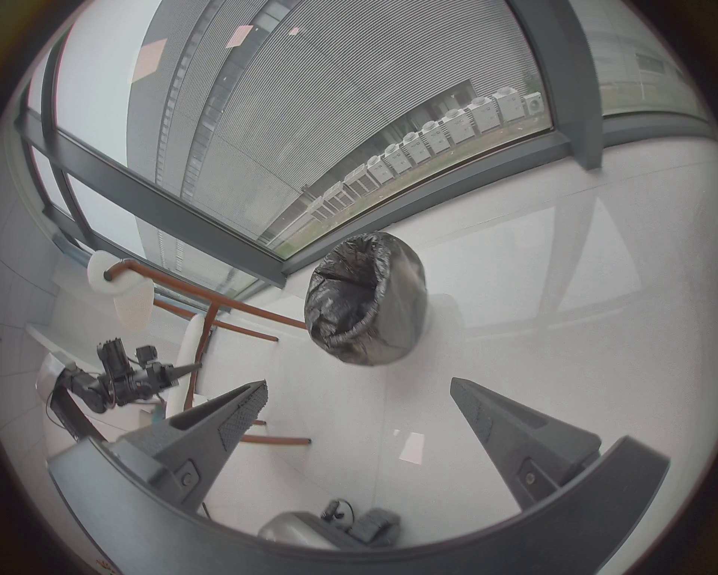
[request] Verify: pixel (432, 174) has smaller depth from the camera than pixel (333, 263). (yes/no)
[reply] no
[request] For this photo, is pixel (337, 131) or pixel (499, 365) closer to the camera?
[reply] Pixel (499, 365), by the look of it.
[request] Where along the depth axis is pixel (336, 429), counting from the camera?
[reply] About 19.9 inches from the camera.
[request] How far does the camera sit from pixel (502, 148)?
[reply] It's roughly 16.6 inches from the lens.
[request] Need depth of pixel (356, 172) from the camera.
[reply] 24.7 inches, roughly.
